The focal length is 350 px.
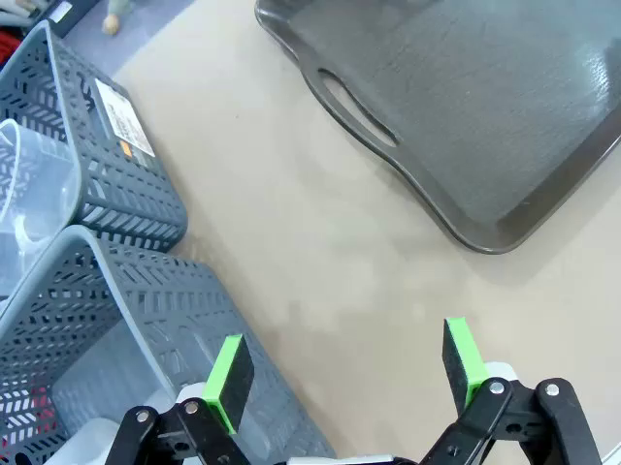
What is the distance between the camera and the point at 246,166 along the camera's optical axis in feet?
0.898

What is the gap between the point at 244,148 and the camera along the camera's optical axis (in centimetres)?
27.6

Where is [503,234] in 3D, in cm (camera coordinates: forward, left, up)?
(20.5, -12.2, 0.2)

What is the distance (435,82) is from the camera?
0.239 metres

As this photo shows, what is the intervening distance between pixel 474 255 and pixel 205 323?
184mm

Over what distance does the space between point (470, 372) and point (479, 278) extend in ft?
0.478

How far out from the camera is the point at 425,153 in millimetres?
237

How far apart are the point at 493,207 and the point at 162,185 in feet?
0.822

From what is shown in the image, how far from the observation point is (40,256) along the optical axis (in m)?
0.157

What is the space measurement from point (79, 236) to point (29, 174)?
0.376ft

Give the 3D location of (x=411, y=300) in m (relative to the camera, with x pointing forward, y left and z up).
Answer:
(0.235, -0.068, -0.043)

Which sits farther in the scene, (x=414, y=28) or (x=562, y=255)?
(x=414, y=28)

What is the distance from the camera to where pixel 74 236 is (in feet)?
0.498

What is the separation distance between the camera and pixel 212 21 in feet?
0.984

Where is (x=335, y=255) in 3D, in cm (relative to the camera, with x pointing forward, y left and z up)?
(25.1, -1.6, -1.2)

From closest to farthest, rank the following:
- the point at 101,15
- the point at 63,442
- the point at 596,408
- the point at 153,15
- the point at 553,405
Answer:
1. the point at 553,405
2. the point at 596,408
3. the point at 63,442
4. the point at 153,15
5. the point at 101,15

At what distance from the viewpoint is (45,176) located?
0.215 metres

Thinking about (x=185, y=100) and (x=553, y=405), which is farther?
(x=185, y=100)

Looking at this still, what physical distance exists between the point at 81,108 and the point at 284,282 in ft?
0.633

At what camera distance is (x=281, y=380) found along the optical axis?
0.799 feet

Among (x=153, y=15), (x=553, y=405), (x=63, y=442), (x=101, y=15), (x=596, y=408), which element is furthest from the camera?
(x=101, y=15)

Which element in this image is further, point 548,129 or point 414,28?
point 414,28

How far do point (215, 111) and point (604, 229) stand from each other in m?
0.335
